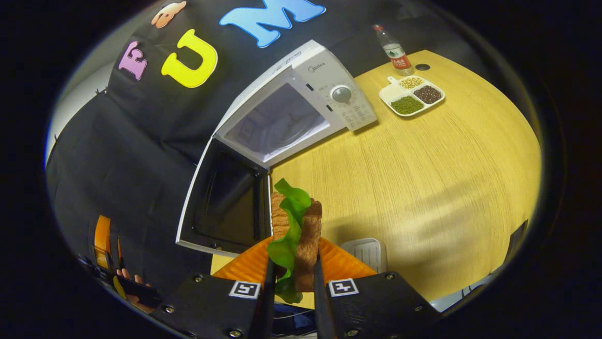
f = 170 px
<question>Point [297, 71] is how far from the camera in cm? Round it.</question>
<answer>27 cm.</answer>
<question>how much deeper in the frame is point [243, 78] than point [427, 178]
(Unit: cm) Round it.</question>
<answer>33 cm.</answer>
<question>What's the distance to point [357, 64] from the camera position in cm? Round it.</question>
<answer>51 cm.</answer>
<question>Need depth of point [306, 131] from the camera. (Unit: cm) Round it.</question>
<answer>49 cm.</answer>
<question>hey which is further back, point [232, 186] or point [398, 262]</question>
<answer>Point [232, 186].</answer>
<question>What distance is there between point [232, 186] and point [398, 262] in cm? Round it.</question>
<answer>40 cm.</answer>
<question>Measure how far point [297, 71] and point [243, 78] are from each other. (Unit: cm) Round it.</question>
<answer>45 cm.</answer>
